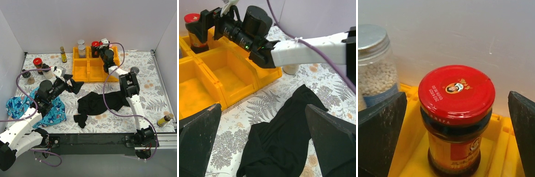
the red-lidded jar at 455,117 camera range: 132 mm.
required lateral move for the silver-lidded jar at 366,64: Left.
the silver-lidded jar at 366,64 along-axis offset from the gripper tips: 38 mm.
